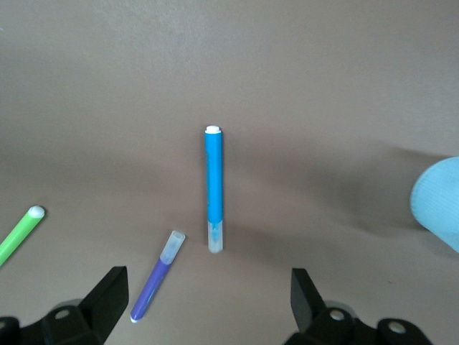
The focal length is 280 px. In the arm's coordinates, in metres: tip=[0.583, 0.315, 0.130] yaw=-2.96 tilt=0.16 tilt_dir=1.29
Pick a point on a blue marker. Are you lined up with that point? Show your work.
Blue marker: pixel (212, 136)
Where the gripper would land: (228, 199)
Error right in the picture ≈ -0.013 m
Error up in the picture ≈ 0.067 m
Picture right, in the arm's axes = (cos(yaw), sin(yaw)) = (cos(-2.96), sin(-2.96)) = (-0.984, -0.181)
Picture up, in the arm's axes = (-sin(yaw), cos(yaw)) = (0.181, -0.984)
Move = error right × picture right + error up × picture up = -0.013 × (-0.984, -0.181) + 0.067 × (0.181, -0.984) = (0.025, -0.064) m
Goal = tip + move = (0.583, 0.315) + (0.025, -0.064) = (0.608, 0.251) m
Length of the move = √(0.025² + (-0.064)²) = 0.069 m
Lined up (within 0.02 m)? 0.069 ≥ 0.02, so no
